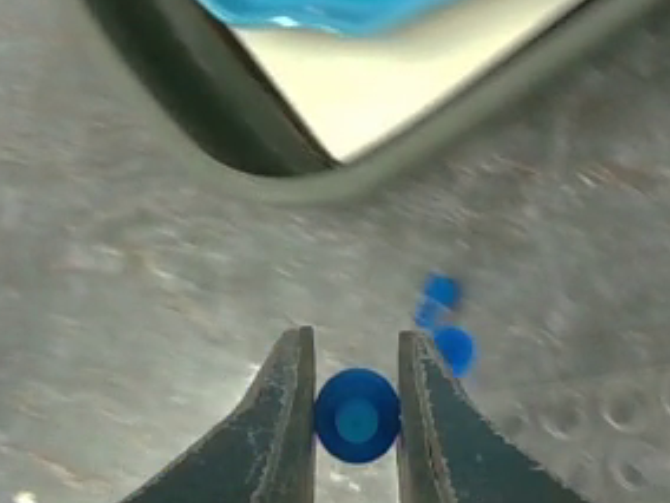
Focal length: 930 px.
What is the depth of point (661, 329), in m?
0.32
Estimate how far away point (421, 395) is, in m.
0.11
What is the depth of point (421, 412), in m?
0.11
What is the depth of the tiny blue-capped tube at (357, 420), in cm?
12.7
